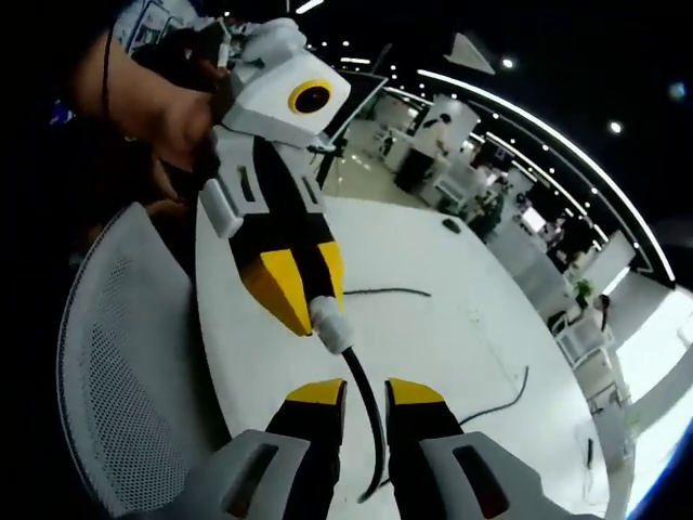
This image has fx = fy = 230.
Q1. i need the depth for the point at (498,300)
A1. Approx. 70.2 cm

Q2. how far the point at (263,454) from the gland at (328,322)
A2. Approx. 7.7 cm

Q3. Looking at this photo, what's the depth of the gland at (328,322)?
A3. Approx. 11.6 cm

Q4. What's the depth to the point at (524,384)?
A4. Approx. 45.5 cm

